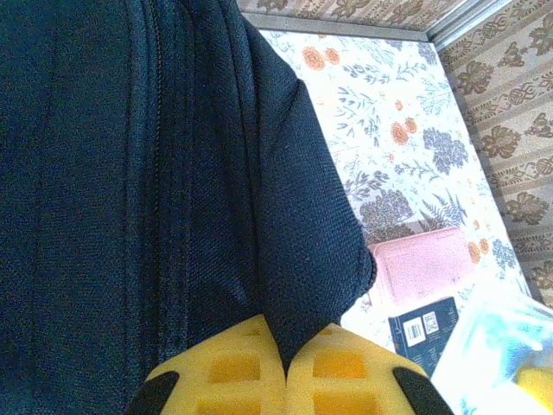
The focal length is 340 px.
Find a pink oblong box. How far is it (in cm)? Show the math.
Pixel: (421, 267)
Endpoints: (411, 236), (426, 304)
Apparent size = √((426 - 411)² + (304 - 236)²) = 70 px
Actual size ≈ 8.9 cm
Depth = focal length × actual size / apparent size = 340 × 8.9 / 70 = 43.2 cm
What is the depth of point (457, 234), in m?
0.500
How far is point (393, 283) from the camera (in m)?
0.409
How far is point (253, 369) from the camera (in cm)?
7.1
